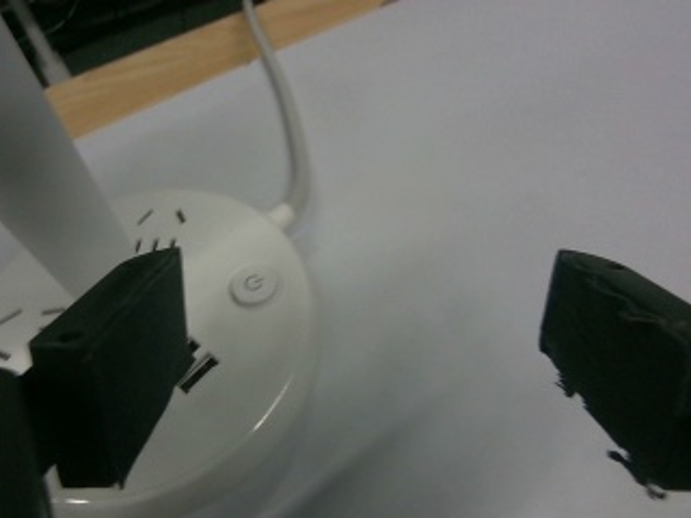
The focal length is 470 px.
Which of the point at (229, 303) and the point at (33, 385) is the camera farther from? The point at (229, 303).
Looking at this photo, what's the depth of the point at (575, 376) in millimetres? 87 millimeters.
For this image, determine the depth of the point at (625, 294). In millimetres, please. 77 millimeters.
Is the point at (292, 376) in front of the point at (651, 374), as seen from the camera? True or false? False.
